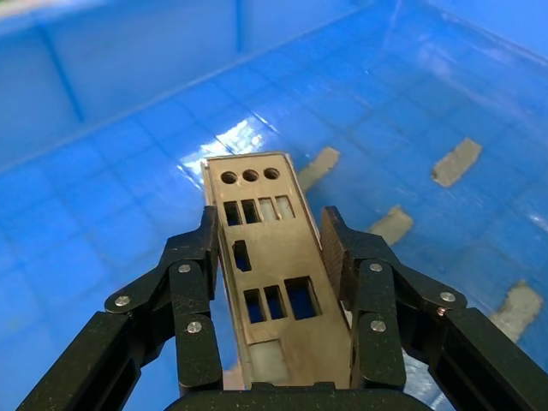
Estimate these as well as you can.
<question>Depth check: which is nearer the camera, the top plate at pixel [266, 266] or the spot at [392, 280]?</question>
<answer>The spot at [392, 280]</answer>
<question>Depth check: which is nearer the camera, the spot at [19, 330] or the spot at [27, 130]?</question>
<answer>The spot at [19, 330]</answer>
<question>Depth check: which is nearer the camera, the spot at [198, 365] or the spot at [80, 99]?</question>
<answer>The spot at [198, 365]</answer>
